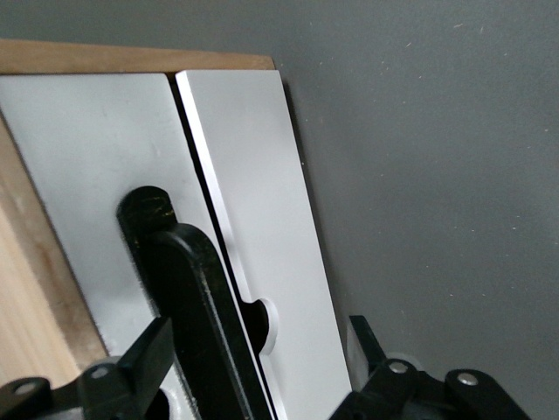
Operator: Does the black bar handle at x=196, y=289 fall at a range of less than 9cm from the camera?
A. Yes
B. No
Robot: B.
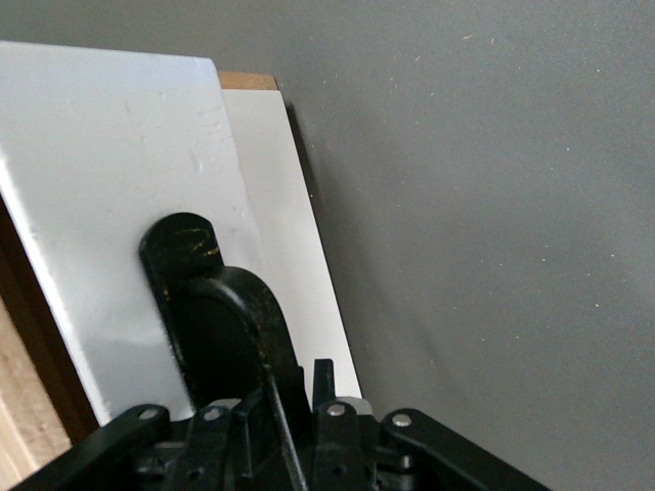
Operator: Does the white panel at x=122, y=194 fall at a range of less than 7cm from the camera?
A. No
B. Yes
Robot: A.
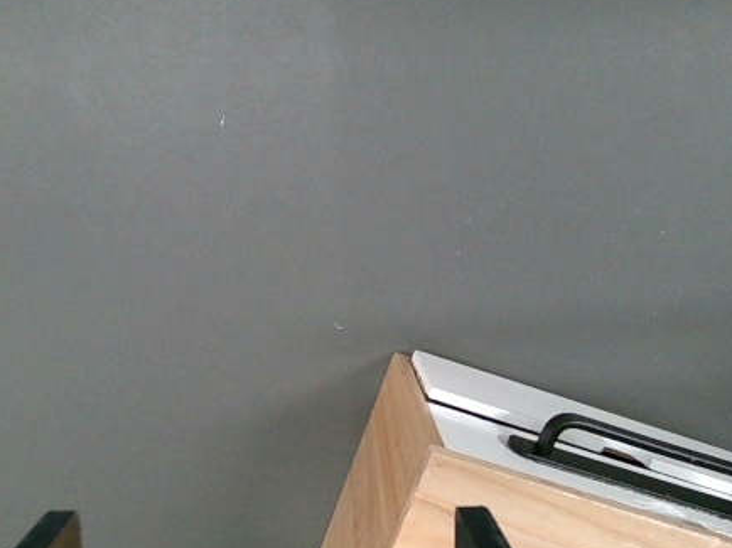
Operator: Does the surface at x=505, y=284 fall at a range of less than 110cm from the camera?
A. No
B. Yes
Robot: B.
